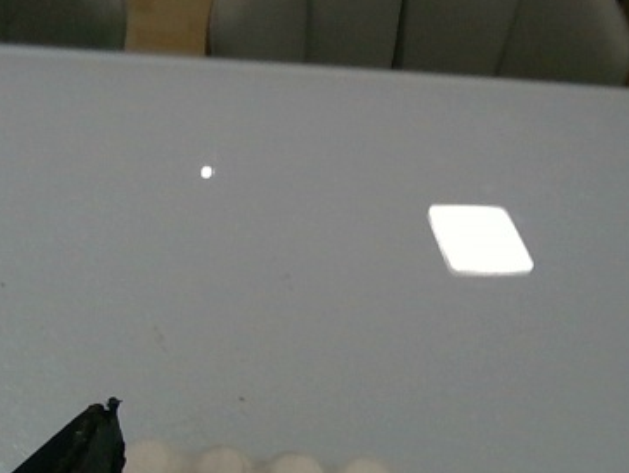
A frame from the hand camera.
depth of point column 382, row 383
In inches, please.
Close to 14.6 in.
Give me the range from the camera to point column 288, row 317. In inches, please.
15.7 in or so.
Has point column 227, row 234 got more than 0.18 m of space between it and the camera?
Yes.
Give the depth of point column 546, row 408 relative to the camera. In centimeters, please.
It's 37.7 cm away.
